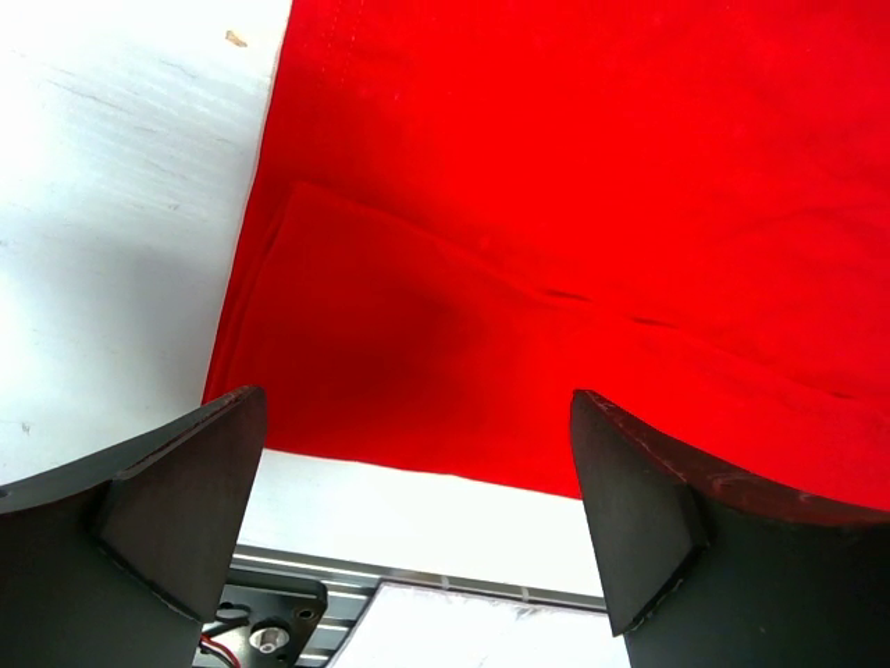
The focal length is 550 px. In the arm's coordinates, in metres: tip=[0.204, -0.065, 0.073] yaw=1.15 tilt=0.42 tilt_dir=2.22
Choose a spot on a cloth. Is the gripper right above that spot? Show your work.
Cloth: pixel (520, 202)
Spot straight below the gripper: (385, 299)
Error right in the image ≈ 0.050 m
Error up in the image ≈ 0.035 m
Image right, in the arm's axes = (cos(yaw), sin(yaw)) = (cos(1.15), sin(1.15)) = (0.408, 0.913)
Image up, in the arm's axes = (-sin(yaw), cos(yaw)) = (-0.913, 0.408)
Move = error right · image right + error up · image up = 0.050 · (0.408, 0.913) + 0.035 · (-0.913, 0.408) = (-0.012, 0.060) m
Goal = tip + move = (0.204, -0.065) + (-0.012, 0.060) = (0.192, -0.005) m
Distance to move = √((-0.012)² + 0.060²) = 0.061 m
Lined up (within 0.02 m)? 0.061 ≥ 0.02, so no
